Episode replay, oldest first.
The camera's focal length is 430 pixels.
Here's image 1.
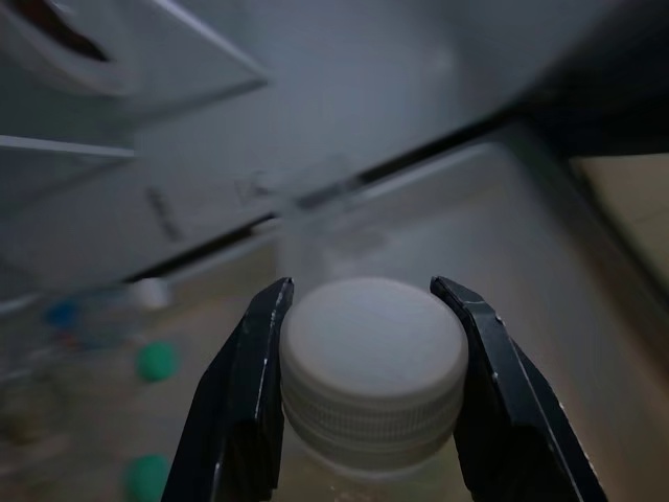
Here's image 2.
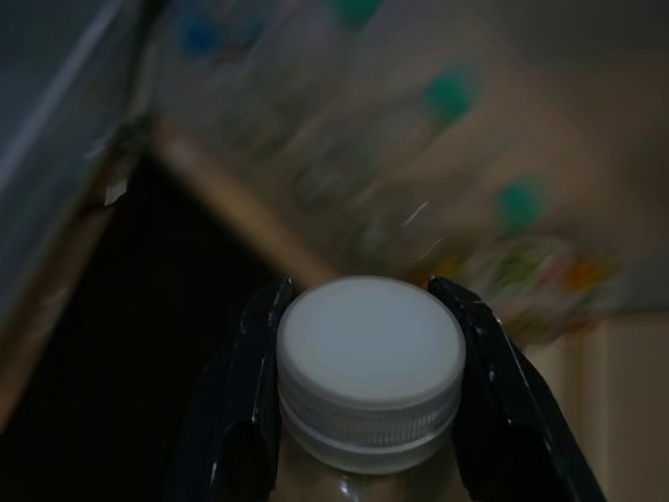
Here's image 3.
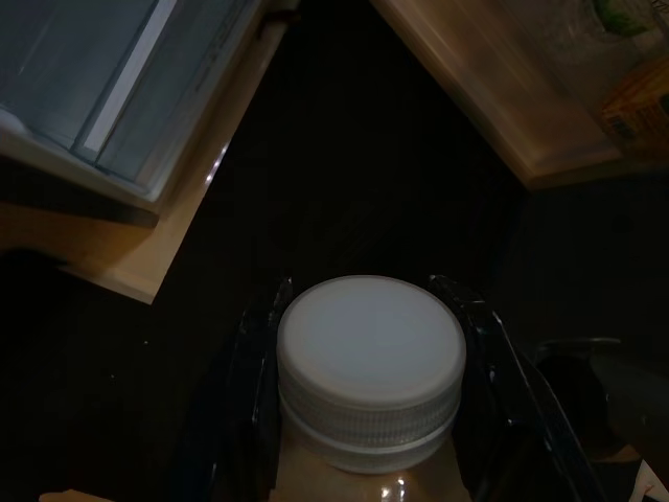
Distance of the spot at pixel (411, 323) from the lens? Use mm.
75mm
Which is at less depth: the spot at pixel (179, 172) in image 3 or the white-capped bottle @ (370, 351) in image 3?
The white-capped bottle @ (370, 351) in image 3
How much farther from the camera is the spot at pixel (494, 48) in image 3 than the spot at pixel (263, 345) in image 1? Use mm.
566mm
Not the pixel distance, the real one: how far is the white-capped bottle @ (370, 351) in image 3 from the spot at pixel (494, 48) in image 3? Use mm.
693mm
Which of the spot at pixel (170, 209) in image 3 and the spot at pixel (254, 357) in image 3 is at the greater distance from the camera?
The spot at pixel (170, 209) in image 3
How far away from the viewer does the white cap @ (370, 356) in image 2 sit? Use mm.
74mm
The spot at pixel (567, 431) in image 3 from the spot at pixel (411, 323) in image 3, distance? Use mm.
28mm
